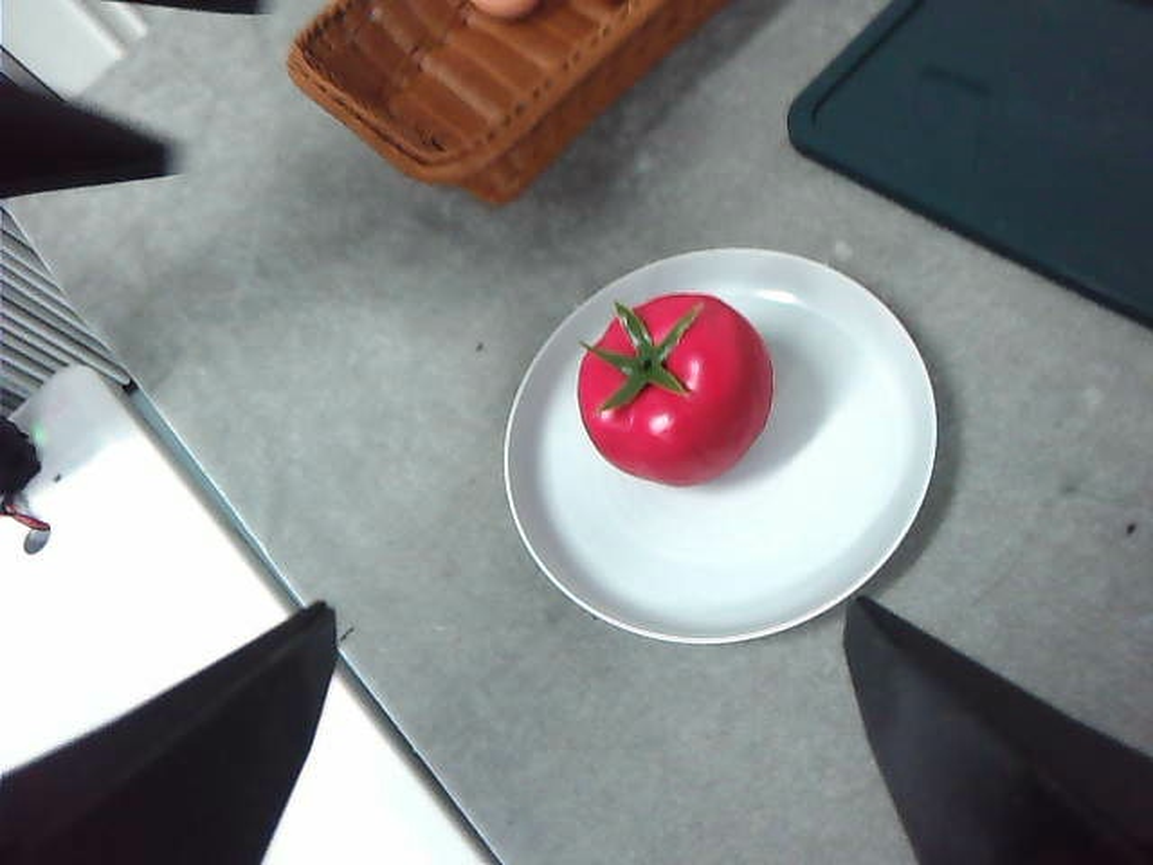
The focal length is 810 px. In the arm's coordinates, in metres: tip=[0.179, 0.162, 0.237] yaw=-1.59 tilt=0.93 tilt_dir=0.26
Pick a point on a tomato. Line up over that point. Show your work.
Tomato: pixel (676, 386)
Where the gripper would land: (787, 785)
Gap right in the image ~ -0.018 m
Gap up in the image ~ 0.132 m
Image right, in the arm's axes = (cos(yaw), sin(yaw)) = (cos(-1.59), sin(-1.59)) = (-0.019, -1.000)
Image up, in the arm's axes = (-sin(yaw), cos(yaw)) = (1.000, -0.019)
Move = gap right * image right + gap up * image up = -0.018 * (-0.019, -1.000) + 0.132 * (1.000, -0.019) = (0.132, 0.015) m
Goal = tip + move = (0.179, 0.162) + (0.132, 0.015) = (0.311, 0.177) m
Length of the move = sqrt(0.132**2 + 0.015**2) = 0.133 m
Lined up before moving (within 0.02 m)? 0.133 >= 0.02, so no
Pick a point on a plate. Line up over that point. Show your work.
Plate: pixel (793, 523)
Where the gripper would land: (787, 785)
Gap right in the image ~ 0.014 m
Gap up in the image ~ 0.098 m
Image right, in the arm's axes = (cos(yaw), sin(yaw)) = (cos(-1.59), sin(-1.59)) = (-0.019, -1.000)
Image up, in the arm's axes = (-sin(yaw), cos(yaw)) = (1.000, -0.019)
Move = gap right * image right + gap up * image up = 0.014 * (-0.019, -1.000) + 0.098 * (1.000, -0.019) = (0.098, -0.016) m
Goal = tip + move = (0.179, 0.162) + (0.098, -0.016) = (0.277, 0.146) m
Length of the move = sqrt(0.098**2 + (-0.016)**2) = 0.099 m
Lined up before moving (within 0.02 m)? 0.099 >= 0.02, so no
